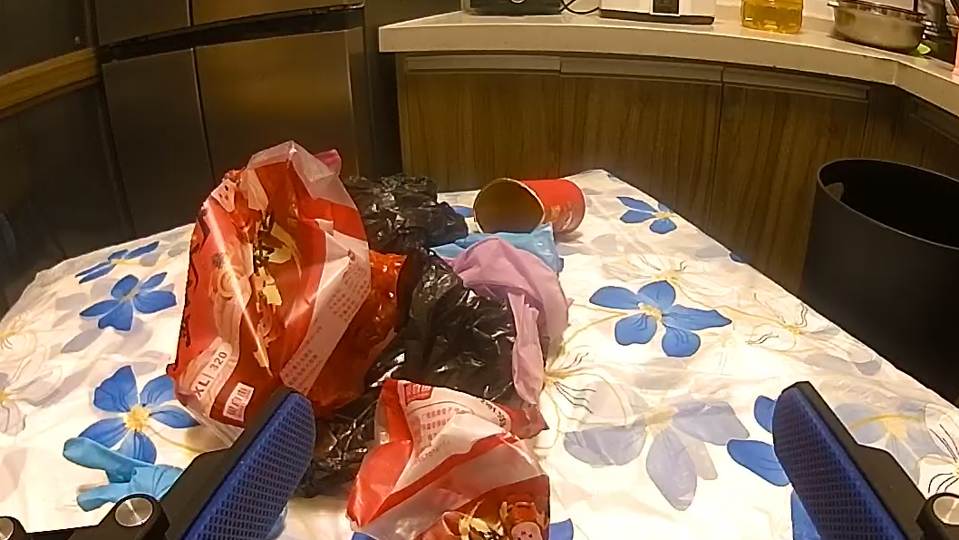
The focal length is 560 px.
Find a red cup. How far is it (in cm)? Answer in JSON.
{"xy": [509, 204], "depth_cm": 49.9}
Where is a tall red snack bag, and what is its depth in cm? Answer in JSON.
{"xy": [278, 278], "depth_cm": 23.8}
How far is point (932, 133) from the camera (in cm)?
76.9
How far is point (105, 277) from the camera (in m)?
0.424
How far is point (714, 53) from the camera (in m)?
0.913
